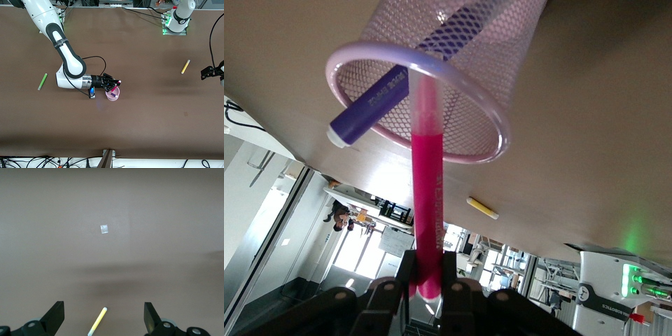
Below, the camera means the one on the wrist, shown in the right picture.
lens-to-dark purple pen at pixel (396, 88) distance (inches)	5
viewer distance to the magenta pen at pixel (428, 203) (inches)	5
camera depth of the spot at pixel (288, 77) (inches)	15
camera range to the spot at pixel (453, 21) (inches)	4
